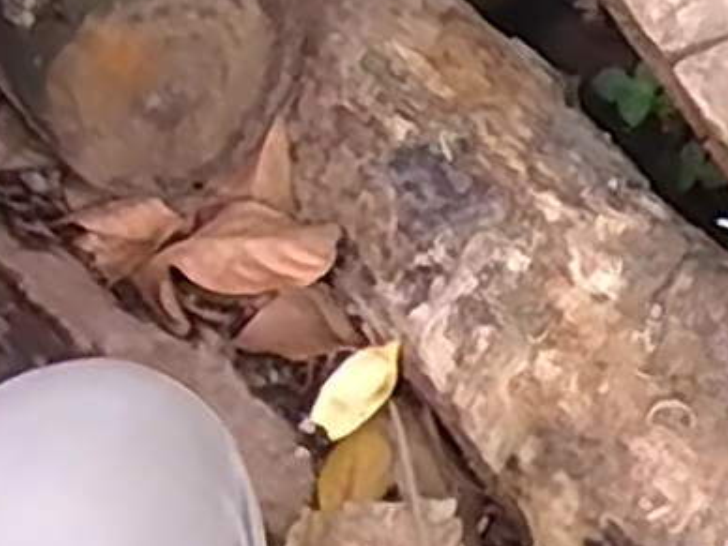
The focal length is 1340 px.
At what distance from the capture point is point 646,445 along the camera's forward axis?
2.313 ft

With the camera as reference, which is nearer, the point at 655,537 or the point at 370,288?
the point at 655,537

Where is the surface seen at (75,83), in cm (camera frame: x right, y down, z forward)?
(-17.6, -11.6, 81.6)

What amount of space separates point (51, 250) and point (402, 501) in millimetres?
301

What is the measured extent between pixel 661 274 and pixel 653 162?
1.059 ft

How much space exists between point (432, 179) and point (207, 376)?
196mm

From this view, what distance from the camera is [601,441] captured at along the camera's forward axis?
715 mm

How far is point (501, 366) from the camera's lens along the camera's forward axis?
30.13 inches

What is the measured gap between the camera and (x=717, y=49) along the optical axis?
2.319 feet

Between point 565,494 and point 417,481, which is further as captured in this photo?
point 417,481

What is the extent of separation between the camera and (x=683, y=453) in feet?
2.281

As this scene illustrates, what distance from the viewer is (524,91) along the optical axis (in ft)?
2.904

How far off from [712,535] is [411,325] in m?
0.224

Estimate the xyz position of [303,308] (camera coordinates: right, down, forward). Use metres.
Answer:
(-0.040, 0.023, 0.888)

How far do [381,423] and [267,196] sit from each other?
18.9 centimetres

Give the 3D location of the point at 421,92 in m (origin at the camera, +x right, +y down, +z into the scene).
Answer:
(0.038, -0.119, 0.878)

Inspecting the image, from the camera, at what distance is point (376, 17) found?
929mm

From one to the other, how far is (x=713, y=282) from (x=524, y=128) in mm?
171

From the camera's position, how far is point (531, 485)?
0.739m

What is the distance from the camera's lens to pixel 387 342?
838 millimetres
